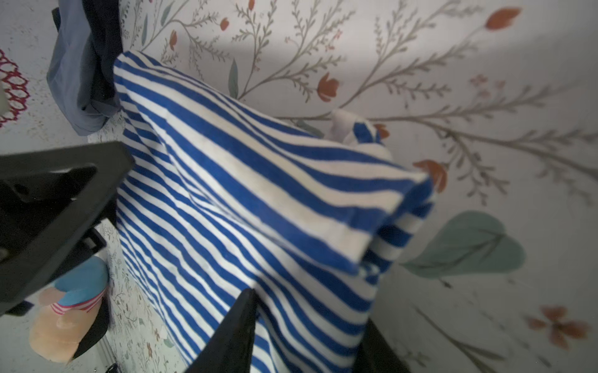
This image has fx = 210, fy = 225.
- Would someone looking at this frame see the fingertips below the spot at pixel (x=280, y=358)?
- no
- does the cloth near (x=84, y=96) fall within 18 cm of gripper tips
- no
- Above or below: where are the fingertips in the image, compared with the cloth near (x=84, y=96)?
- below
